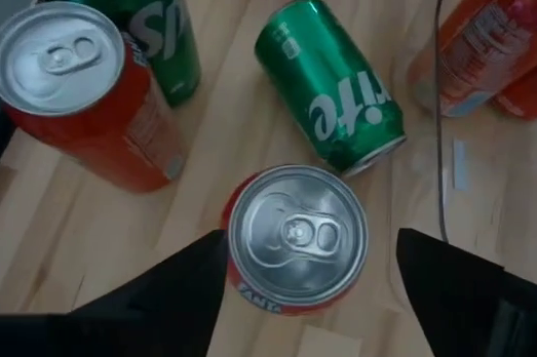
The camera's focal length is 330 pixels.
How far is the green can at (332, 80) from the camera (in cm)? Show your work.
Real span ≈ 6.0 cm
Endpoints: (290, 110), (364, 59)
Apparent span = √((364 − 290)² + (110 − 59)²) = 90 px
Depth = focal length × real span ÷ apparent span = 330 × 6.0 ÷ 90 = 22.0 cm
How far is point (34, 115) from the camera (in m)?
0.13
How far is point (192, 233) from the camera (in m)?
0.24
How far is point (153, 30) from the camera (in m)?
0.18
